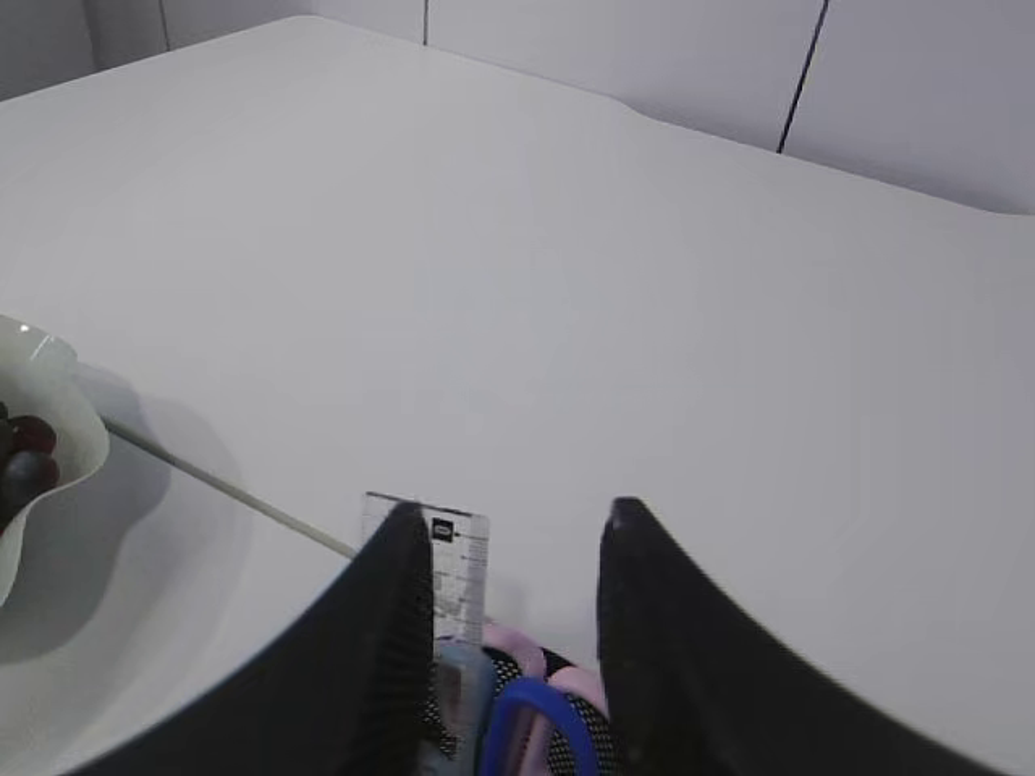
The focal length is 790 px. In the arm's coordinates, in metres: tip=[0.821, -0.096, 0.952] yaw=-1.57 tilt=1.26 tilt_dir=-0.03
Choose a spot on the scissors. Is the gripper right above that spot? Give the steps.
Scissors: pixel (528, 718)
Spot straight below the gripper: (474, 751)
Gap right in the image ≈ 0.011 m
Gap up in the image ≈ 0.005 m
Image right, in the arm's axes = (cos(yaw), sin(yaw)) = (cos(-1.57), sin(-1.57)) = (0.001, -1.000)
Image up, in the arm's axes = (-sin(yaw), cos(yaw)) = (1.000, 0.001)
Move = gap right * image right + gap up * image up = 0.011 * (0.001, -1.000) + 0.005 * (1.000, 0.001) = (0.005, -0.011) m
Target = tip + move = (0.821, -0.096) + (0.005, -0.011) = (0.826, -0.107) m
Distance to move = sqrt(0.005^2 + (-0.011)^2) = 0.012 m
Lined up (within 0.02 m)? 0.012 < 0.02, so yes
